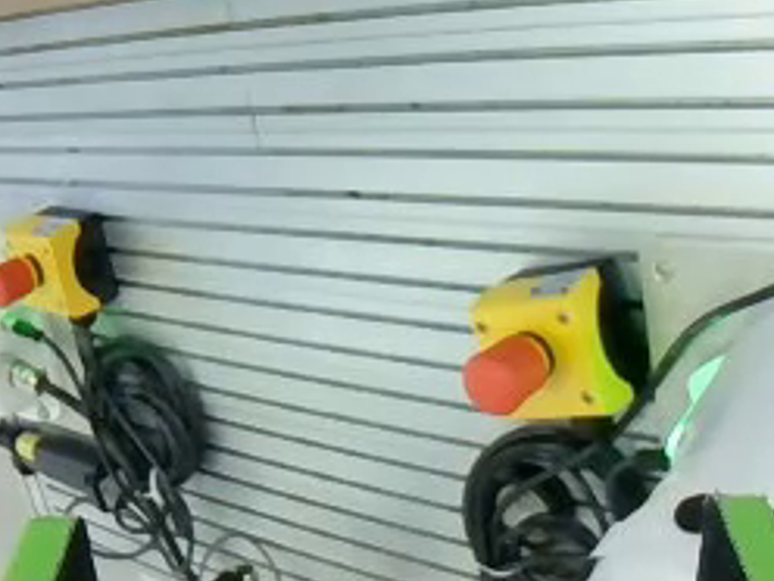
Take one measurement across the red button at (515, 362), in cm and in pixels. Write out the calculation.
Physical size: about 4.9 cm
Edge pixels: (475, 403), (539, 339)
Size in the image = sqrt((539 - 475)^2 + (403 - 339)^2) = 91 px
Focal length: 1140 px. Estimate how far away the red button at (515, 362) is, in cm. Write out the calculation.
Depth = focal length * physical size / size in the image = 1140 * 4.9 / 91 = 61.4 cm
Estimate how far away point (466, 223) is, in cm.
70.5
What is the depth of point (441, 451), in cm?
79.8
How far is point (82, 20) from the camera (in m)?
0.866
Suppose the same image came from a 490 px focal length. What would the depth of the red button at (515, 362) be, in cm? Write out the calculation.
Depth = focal length * physical size / size in the image = 490 * 4.9 / 91 = 26.4 cm
